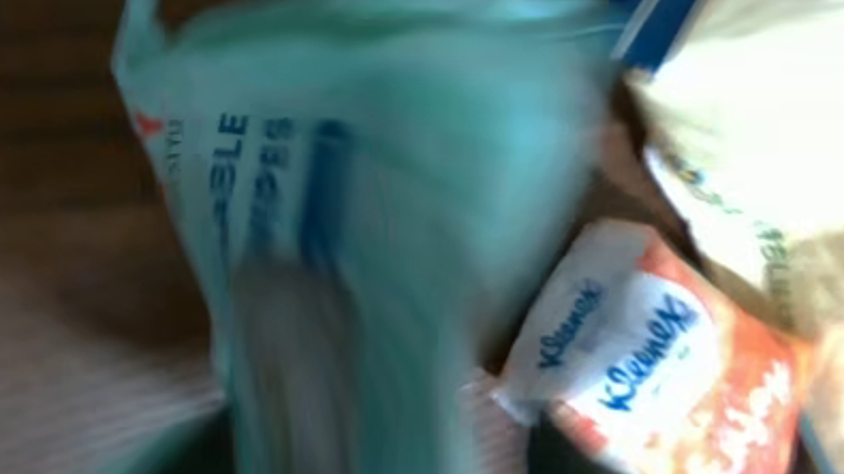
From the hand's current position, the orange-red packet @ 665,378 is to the right.
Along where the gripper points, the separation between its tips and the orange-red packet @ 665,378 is 4.1 cm.
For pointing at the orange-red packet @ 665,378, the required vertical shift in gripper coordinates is down.
